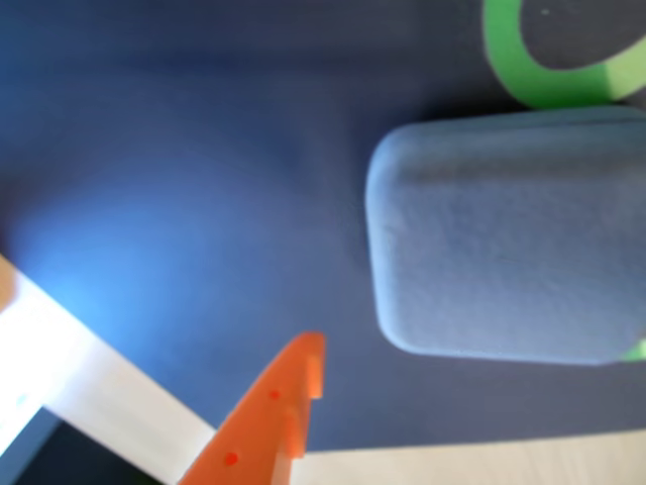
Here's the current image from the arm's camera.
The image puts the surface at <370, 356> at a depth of 0.147 metres.
